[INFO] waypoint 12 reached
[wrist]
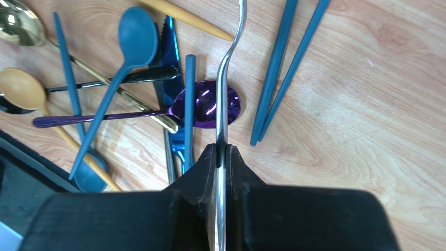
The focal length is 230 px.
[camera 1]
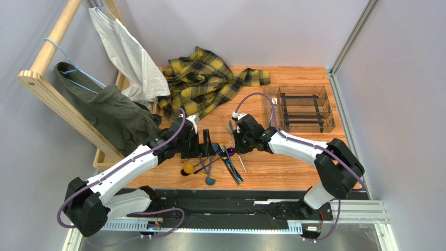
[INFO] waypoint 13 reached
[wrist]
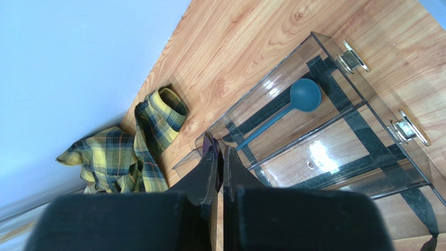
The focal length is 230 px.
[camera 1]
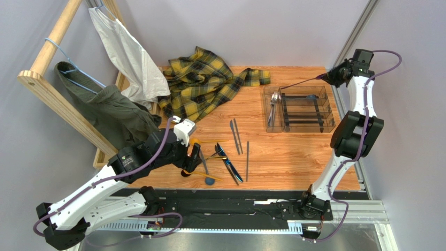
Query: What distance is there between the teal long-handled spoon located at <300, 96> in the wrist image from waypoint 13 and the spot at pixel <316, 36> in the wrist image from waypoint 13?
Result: Straight line: 88 mm.
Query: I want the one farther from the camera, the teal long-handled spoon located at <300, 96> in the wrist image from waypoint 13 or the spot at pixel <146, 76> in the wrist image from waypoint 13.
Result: The spot at pixel <146, 76> in the wrist image from waypoint 13.
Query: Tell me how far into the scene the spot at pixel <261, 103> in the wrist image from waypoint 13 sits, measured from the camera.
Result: Close to 330 mm.
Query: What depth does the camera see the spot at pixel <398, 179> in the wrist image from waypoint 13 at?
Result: It's 244 mm away.
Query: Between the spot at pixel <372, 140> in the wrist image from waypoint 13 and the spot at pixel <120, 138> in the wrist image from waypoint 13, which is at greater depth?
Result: The spot at pixel <120, 138> in the wrist image from waypoint 13 lies farther out.
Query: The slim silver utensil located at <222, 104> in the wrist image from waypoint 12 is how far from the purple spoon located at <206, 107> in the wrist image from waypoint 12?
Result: Approximately 34 mm.
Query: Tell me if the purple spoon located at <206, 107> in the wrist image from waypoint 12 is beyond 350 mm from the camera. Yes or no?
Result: no
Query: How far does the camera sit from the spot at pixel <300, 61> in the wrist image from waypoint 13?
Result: 281 mm, roughly.
